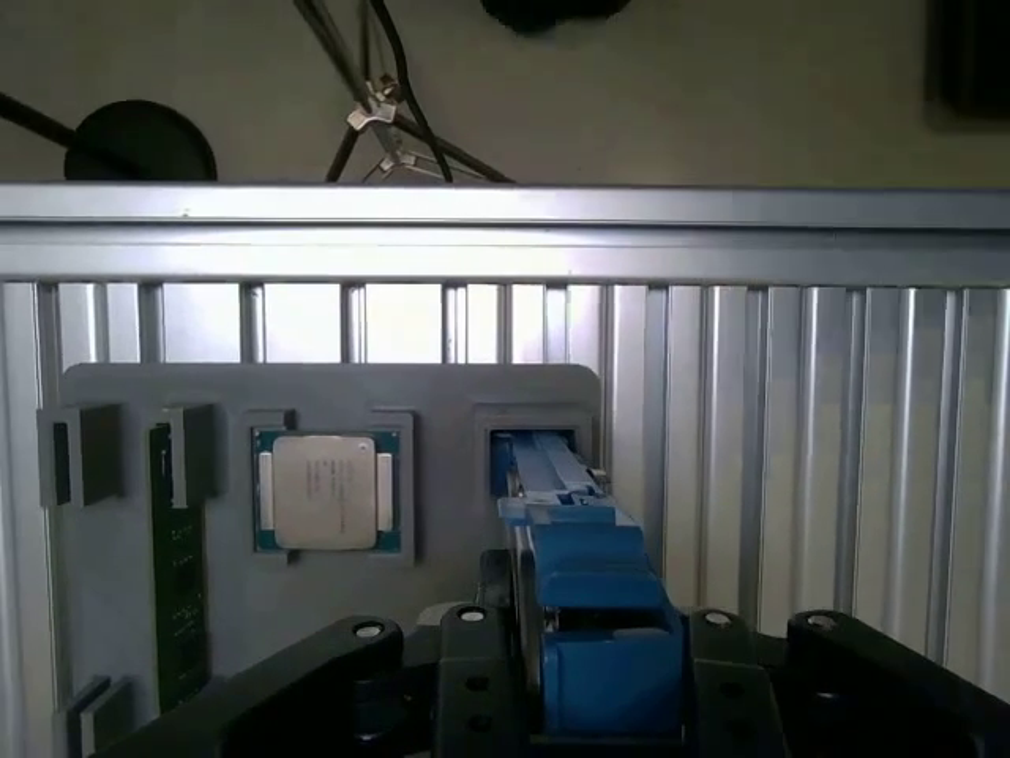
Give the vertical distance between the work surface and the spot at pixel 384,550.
approx. 1.8 centimetres
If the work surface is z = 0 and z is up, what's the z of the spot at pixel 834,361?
approx. 0.0 centimetres
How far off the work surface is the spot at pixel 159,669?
approx. 3.5 centimetres
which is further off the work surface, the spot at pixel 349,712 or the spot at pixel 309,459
the spot at pixel 349,712
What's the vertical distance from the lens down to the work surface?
approx. 24.6 centimetres
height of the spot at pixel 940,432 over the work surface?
approx. 0.0 centimetres
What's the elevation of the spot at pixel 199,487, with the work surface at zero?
approx. 2.1 centimetres
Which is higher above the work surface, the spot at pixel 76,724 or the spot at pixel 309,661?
the spot at pixel 309,661
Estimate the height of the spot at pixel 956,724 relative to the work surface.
approx. 17.1 centimetres
